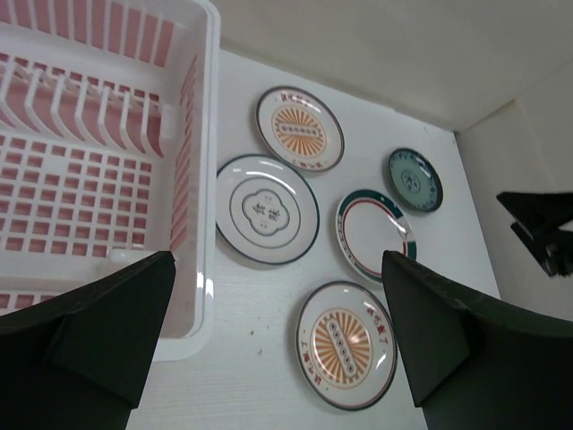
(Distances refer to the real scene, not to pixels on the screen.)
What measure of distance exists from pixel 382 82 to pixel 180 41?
0.444 metres

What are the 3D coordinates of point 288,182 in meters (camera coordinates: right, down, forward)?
(-0.001, -0.062, 0.574)

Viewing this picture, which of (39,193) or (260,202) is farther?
(260,202)

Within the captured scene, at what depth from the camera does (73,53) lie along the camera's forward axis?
0.468 m

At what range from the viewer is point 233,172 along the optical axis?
21.08 inches

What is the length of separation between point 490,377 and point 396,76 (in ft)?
2.494

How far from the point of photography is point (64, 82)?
0.406 meters

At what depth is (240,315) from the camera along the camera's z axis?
46.4 centimetres

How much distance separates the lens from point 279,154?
591 millimetres

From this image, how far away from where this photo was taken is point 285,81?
672 mm

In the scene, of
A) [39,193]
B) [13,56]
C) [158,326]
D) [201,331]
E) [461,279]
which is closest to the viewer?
[158,326]

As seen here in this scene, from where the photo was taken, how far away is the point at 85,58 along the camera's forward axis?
47.6 centimetres

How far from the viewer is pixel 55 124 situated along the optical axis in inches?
15.76

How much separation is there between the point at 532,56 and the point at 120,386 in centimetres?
88.7

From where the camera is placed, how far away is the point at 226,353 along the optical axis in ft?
1.438

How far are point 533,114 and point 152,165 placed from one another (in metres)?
0.810

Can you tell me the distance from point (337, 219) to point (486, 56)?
0.465 metres

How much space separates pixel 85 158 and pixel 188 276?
23.0 cm

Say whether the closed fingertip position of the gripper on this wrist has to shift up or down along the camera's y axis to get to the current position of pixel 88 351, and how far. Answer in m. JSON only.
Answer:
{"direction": "down", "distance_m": 0.017}

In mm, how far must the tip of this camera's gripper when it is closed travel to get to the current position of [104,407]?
79

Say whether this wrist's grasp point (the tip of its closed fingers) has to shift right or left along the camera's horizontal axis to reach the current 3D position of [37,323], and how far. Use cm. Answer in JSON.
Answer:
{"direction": "left", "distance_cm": 4.9}

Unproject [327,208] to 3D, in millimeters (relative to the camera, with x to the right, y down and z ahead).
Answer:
(65, -20, 602)

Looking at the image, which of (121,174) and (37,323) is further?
(121,174)

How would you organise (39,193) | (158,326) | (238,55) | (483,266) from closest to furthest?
(158,326), (39,193), (238,55), (483,266)

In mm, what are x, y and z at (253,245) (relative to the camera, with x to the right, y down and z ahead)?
(-51, 36, 509)

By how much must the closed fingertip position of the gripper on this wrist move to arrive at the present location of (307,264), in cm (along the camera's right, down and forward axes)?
(3.4, 5.3, 39.2)
